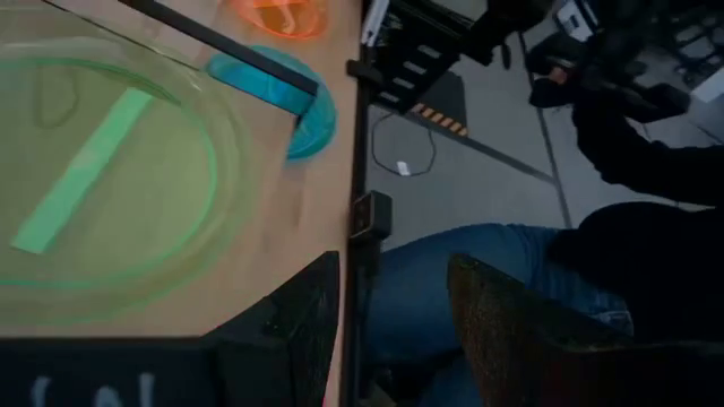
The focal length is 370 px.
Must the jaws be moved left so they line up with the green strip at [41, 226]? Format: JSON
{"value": true}

